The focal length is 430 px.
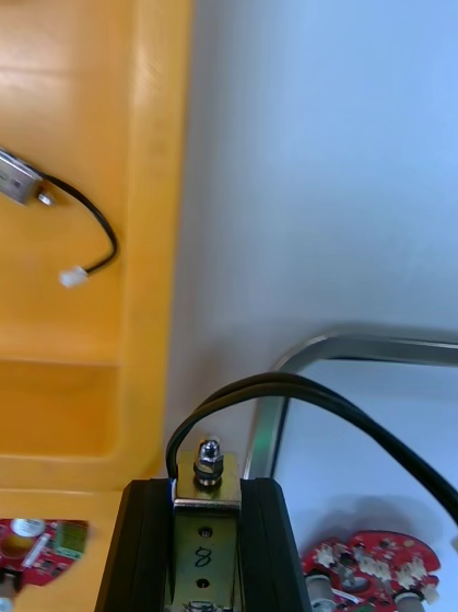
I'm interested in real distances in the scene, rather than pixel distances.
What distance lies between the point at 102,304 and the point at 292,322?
9.7 cm

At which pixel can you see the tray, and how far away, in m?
[391, 345], 0.206 m

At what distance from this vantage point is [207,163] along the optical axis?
0.194 meters

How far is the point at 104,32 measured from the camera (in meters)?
0.170

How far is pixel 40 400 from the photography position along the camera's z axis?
7.52 inches

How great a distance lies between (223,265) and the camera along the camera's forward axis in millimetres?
211

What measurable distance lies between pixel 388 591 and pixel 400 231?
0.231m

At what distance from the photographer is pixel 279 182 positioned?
0.659 ft

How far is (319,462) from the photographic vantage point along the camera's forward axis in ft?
0.835

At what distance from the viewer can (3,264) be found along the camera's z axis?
7.77 inches

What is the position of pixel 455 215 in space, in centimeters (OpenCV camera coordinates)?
(11.2, -4.5, 21.7)

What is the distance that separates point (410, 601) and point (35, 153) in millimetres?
335

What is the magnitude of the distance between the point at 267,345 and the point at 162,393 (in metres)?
0.085

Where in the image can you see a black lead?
[313, 394]

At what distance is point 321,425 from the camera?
0.806 feet

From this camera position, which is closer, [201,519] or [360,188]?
[201,519]

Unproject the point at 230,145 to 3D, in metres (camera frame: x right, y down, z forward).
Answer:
(0.000, -0.073, 0.193)

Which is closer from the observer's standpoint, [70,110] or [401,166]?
[70,110]

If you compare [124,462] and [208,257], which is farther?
[208,257]
